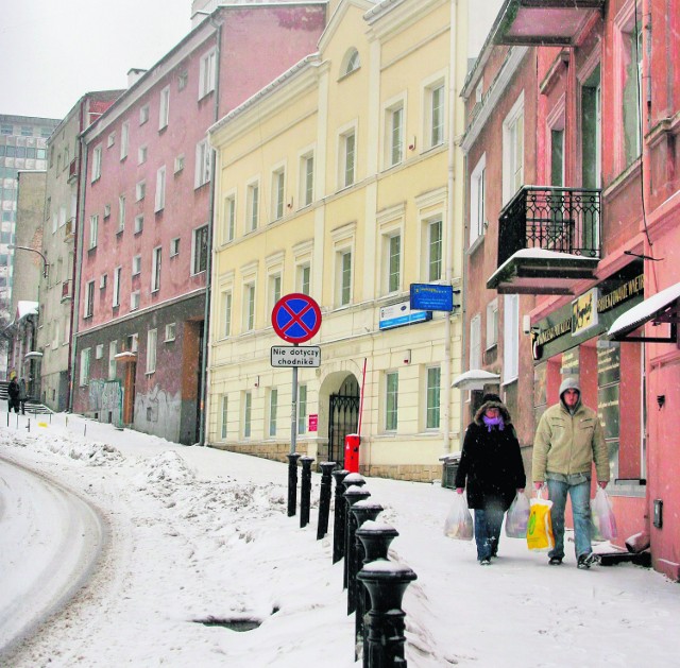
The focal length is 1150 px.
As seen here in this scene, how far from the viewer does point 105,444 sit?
27.8 metres

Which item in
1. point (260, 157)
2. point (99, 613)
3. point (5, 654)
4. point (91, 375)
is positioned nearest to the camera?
point (5, 654)

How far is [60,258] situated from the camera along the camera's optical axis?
60656 mm

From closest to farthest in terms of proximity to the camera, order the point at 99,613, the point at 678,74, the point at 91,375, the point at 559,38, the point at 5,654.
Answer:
the point at 5,654 < the point at 99,613 < the point at 678,74 < the point at 559,38 < the point at 91,375

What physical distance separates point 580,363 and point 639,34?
173 inches

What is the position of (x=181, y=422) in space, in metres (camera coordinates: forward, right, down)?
(40.12, -5.53, 3.07)

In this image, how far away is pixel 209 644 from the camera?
24.2 ft

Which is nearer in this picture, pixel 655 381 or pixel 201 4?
pixel 655 381

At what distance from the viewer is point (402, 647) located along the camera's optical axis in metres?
4.66

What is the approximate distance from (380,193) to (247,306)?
8.99 metres

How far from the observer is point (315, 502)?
15.9 m

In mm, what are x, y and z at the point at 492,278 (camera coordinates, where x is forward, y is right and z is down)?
(15562, 2057, -745)

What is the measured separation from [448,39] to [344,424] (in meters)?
10.3

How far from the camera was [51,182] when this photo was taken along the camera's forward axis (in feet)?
207

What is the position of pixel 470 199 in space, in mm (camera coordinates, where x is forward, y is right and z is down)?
(25000, 2821, -2924)

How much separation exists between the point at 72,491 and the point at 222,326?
1897cm

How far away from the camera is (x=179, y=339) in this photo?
41031 millimetres

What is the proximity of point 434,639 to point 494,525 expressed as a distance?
4500mm

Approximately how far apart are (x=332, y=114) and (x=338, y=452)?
9188mm

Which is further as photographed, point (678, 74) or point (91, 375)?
point (91, 375)

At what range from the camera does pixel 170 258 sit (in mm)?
42812

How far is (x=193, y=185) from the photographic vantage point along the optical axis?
1617 inches

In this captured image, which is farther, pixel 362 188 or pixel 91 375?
pixel 91 375
